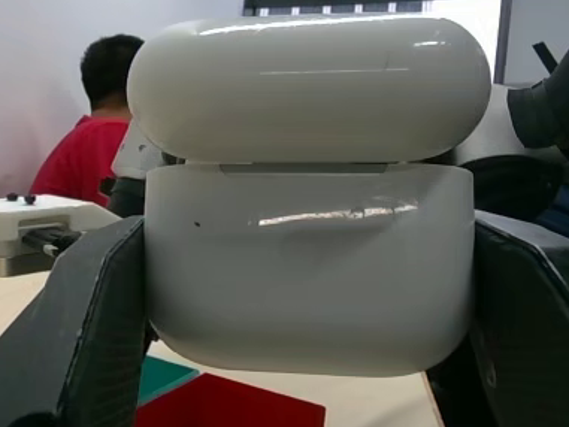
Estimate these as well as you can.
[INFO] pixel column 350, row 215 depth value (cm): 8.7
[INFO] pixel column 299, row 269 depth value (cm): 8.7
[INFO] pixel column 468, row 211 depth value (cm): 9.2
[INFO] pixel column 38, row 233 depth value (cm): 27.0
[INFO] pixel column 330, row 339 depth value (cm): 8.7
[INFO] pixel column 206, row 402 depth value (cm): 33.0
